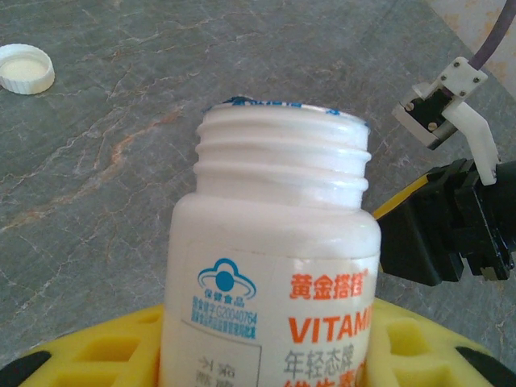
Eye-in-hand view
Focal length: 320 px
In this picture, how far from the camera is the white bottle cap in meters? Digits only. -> 0.261
